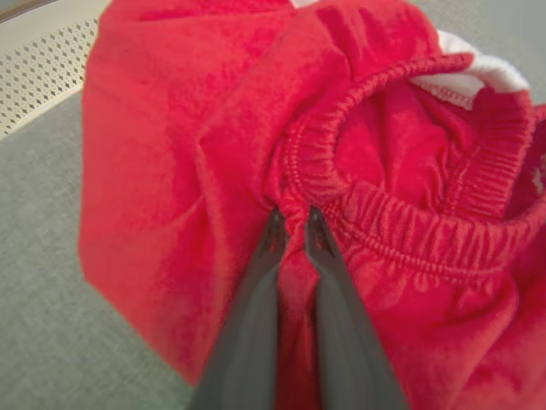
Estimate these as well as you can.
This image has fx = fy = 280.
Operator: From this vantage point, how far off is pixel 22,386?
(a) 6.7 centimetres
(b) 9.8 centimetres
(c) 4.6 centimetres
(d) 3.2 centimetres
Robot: b
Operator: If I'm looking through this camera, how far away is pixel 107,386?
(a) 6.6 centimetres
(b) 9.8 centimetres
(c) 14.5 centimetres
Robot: b
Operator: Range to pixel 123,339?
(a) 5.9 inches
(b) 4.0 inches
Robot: b
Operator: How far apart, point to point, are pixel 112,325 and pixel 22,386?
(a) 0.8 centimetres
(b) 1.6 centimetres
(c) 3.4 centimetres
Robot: c
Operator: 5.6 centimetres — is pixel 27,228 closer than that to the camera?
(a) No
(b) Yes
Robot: a
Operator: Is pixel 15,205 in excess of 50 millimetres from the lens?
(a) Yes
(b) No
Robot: a
